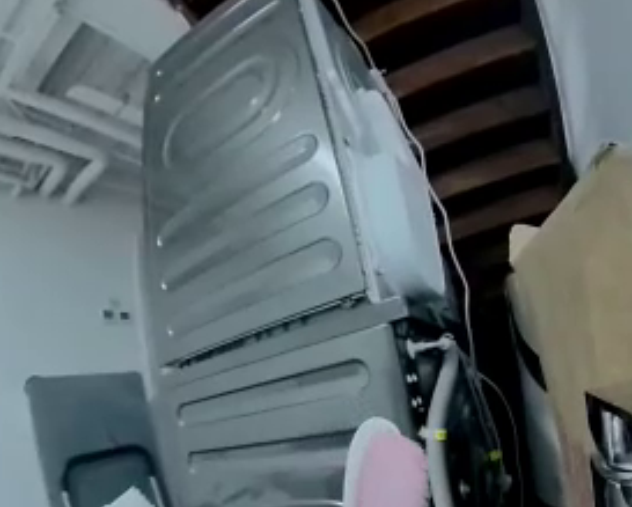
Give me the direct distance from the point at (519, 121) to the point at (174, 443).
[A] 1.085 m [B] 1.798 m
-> B
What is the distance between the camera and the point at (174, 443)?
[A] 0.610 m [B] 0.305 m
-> A
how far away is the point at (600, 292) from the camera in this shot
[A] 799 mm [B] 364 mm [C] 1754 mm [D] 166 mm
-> D
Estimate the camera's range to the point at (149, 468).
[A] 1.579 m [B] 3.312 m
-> A
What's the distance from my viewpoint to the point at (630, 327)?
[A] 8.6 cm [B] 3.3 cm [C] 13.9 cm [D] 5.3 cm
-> C
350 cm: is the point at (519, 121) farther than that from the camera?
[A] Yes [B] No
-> B
